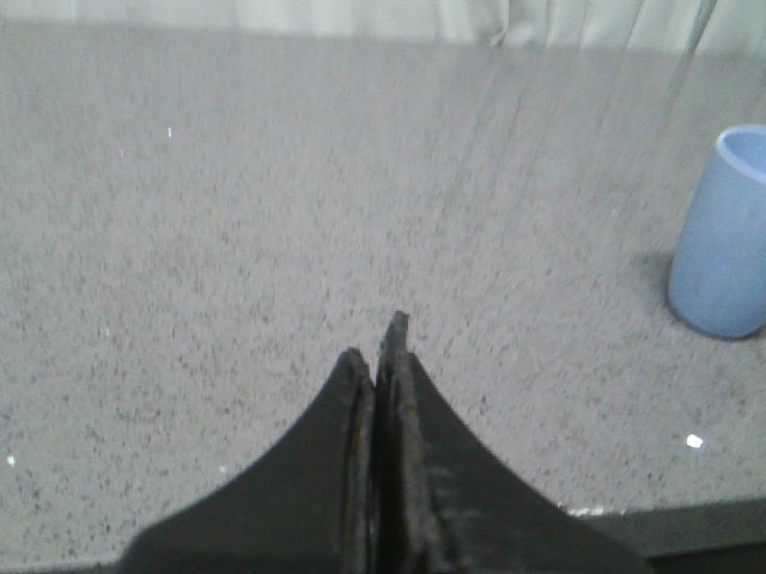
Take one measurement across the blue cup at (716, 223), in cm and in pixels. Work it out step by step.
Physical size ≈ 11.5 cm
Edges: (716, 141), (716, 335)
Size in the image = 335 - 141 = 194 px
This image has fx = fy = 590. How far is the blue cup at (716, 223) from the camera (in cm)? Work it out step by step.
Distance = focal length * physical size / size in the image = 590 * 11.5 / 194 = 35.0 cm
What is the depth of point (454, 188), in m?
0.472
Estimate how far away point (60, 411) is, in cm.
27.3
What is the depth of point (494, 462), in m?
0.076
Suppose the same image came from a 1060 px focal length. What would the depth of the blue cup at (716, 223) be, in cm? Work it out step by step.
Distance = focal length * physical size / size in the image = 1060 * 11.5 / 194 = 62.8 cm
